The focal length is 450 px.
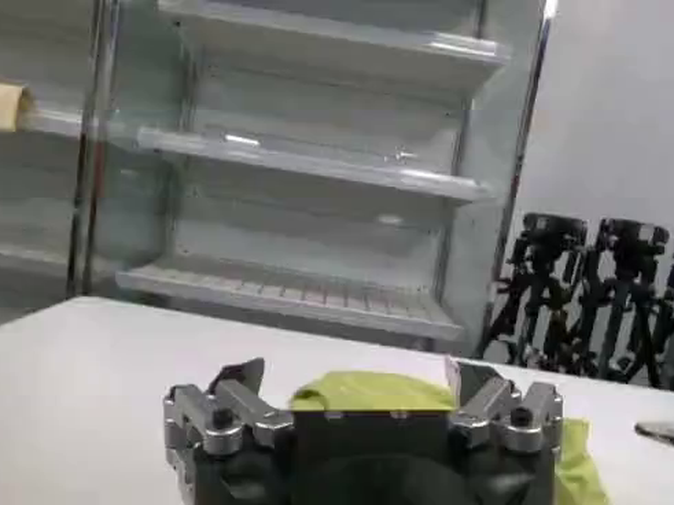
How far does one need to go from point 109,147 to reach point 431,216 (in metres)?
0.965

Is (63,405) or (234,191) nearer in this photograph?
(63,405)

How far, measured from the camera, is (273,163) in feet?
3.793

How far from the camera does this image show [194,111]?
149.6 cm

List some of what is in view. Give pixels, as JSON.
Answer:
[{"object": "T-shirt", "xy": [364, 394]}]

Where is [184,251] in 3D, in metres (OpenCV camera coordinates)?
(-0.507, -0.002, 1.496)

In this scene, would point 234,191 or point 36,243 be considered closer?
point 36,243

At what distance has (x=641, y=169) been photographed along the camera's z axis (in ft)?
5.697

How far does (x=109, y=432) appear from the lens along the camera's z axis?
0.360 meters

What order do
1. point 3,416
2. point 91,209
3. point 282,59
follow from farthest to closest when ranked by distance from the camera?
point 282,59
point 91,209
point 3,416

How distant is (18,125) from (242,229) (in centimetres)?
66.2

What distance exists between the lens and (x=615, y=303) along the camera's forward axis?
4.345 ft

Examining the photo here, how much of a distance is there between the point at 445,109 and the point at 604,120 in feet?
2.232

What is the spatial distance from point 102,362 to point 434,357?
459mm

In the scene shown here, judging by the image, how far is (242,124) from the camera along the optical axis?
1.503 meters

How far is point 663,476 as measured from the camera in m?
0.439

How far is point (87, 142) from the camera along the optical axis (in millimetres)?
1011

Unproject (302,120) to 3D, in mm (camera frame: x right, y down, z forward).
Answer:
(-115, -439, 1507)
